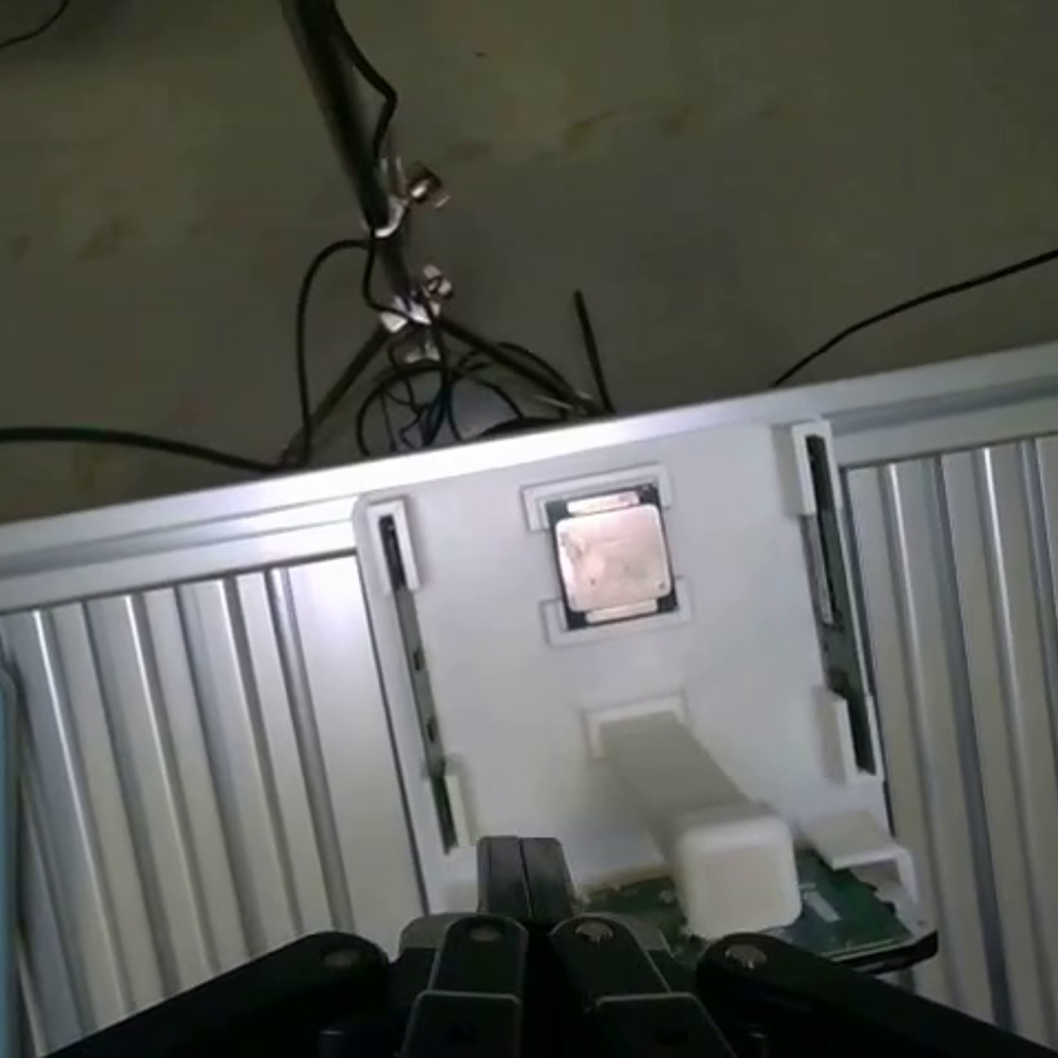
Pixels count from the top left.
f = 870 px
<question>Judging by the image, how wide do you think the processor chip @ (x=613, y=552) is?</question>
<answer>about 1.7 in</answer>
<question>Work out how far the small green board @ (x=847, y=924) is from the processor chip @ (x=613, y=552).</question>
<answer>about 6.1 in</answer>
